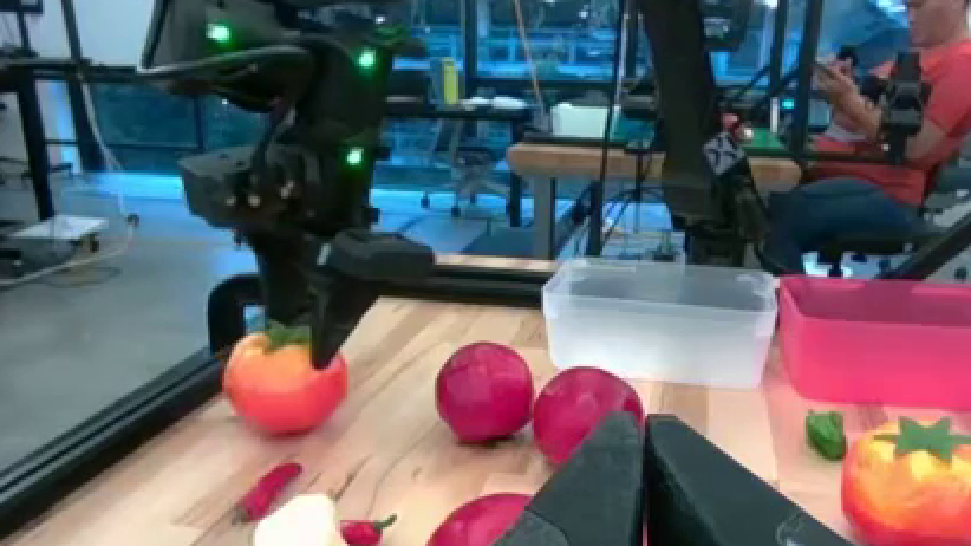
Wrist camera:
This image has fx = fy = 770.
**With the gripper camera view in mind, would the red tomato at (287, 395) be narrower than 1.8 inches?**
No

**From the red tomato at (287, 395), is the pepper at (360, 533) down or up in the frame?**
down

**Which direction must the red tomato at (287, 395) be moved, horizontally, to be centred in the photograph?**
right

